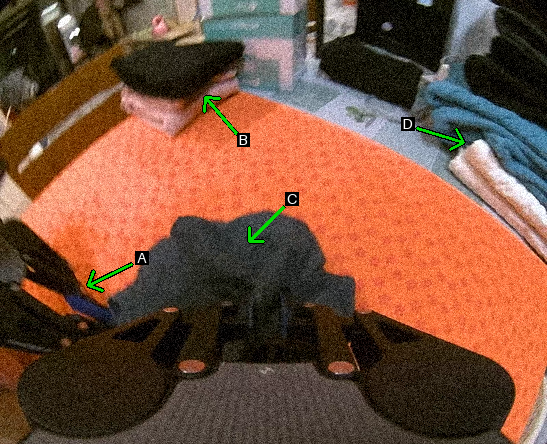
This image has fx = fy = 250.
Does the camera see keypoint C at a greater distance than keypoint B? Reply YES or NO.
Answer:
NO
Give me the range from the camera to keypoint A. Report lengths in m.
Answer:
It's about 0.229 m away.
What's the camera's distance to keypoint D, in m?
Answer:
It's 0.267 m away.
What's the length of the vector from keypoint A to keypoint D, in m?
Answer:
Approximately 0.519 m.
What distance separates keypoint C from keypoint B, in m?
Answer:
Around 0.283 m.
